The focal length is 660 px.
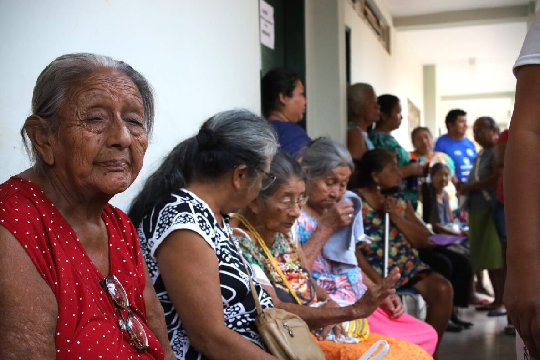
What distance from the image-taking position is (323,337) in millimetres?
2807

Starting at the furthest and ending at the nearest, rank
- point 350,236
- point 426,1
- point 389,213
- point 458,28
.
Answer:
1. point 458,28
2. point 426,1
3. point 389,213
4. point 350,236

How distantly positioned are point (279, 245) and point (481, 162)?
4.25 meters

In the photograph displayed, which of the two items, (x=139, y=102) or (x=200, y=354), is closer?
(x=139, y=102)

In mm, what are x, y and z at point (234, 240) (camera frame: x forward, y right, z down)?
(2359, -126, 215)

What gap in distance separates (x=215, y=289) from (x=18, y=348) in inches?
30.8

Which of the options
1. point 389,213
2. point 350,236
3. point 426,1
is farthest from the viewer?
point 426,1

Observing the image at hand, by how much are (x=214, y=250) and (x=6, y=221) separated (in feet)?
2.70

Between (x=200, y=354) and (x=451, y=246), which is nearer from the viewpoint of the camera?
(x=200, y=354)

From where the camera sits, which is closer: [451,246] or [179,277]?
[179,277]

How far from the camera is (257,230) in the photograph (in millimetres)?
2830

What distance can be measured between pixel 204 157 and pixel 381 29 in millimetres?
7391

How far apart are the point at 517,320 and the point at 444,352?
3961 millimetres

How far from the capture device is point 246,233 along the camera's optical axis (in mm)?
2720

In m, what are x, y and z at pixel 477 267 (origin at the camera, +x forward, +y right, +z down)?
(6.07, 1.90, 0.80)

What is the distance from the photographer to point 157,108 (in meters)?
2.93

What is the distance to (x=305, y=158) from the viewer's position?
369 cm

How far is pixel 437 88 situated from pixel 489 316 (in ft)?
38.7

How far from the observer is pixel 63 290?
55.9 inches

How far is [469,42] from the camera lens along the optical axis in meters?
12.9

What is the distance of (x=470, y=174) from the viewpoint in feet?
22.4

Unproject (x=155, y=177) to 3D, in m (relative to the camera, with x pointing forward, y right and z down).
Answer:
(2.35, -0.40, -0.01)

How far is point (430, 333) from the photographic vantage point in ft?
11.7
